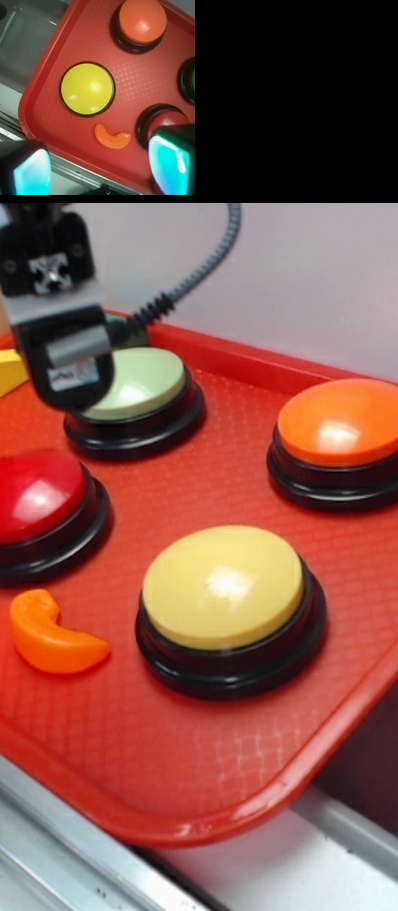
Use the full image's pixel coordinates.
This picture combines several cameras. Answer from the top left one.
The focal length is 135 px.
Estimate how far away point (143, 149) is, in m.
0.22
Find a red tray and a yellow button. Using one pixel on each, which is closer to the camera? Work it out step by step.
Red tray: pixel (43, 101), depth ~ 21.1 cm
Yellow button: pixel (87, 88), depth ~ 17.7 cm
Comparison: 17.7 < 21.1
Closer to the camera: yellow button
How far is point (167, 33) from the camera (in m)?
0.22
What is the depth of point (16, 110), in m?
0.22
